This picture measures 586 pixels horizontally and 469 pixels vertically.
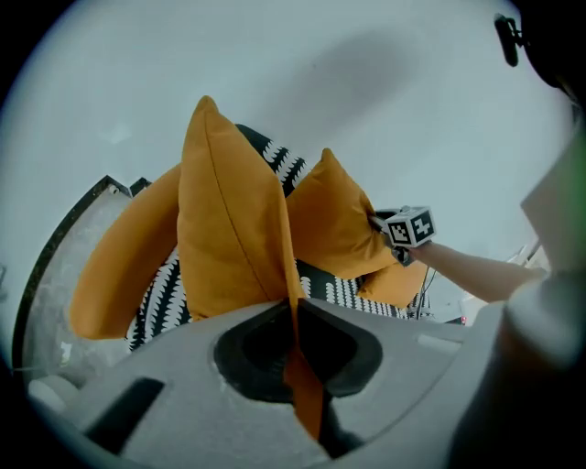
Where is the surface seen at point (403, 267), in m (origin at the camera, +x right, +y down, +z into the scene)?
(0.569, 0.186, 0.584)

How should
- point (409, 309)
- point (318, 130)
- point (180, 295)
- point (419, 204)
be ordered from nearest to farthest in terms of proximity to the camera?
point (180, 295)
point (318, 130)
point (419, 204)
point (409, 309)

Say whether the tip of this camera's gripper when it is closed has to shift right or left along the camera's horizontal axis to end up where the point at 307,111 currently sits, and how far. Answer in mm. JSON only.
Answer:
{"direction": "right", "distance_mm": 39}

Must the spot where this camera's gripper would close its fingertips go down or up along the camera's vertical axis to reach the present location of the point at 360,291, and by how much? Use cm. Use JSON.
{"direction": "down", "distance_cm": 26.0}

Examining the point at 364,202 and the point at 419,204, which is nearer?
the point at 364,202

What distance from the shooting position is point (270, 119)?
38.2cm

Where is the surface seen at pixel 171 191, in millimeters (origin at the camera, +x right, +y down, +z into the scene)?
(-317, -105, 288)

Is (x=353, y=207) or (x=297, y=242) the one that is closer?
(x=353, y=207)

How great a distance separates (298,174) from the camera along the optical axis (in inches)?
18.11

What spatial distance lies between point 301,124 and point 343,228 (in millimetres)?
366

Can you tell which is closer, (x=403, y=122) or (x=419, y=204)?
(x=403, y=122)

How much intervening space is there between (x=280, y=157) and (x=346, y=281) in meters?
0.65

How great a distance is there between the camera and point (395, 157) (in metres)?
0.41

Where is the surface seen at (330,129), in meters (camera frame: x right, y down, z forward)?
(0.128, -0.338, 0.387)

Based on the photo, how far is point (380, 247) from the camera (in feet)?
1.36

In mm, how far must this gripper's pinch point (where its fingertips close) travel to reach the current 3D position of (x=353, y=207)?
328

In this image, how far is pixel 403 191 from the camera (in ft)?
1.64

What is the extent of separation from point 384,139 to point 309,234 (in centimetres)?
42.4

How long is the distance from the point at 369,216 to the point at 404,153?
0.30 metres

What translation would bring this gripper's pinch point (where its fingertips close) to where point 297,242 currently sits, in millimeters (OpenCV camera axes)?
(8, -19, 336)

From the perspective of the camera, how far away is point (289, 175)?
0.46m

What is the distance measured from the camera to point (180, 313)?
27.7 centimetres

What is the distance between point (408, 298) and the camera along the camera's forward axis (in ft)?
2.22

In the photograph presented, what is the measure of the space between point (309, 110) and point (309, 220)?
35.3cm

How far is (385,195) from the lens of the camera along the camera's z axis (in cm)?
53.1

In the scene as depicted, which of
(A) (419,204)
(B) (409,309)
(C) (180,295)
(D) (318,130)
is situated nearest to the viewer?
(C) (180,295)

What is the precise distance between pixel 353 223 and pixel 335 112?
0.36m
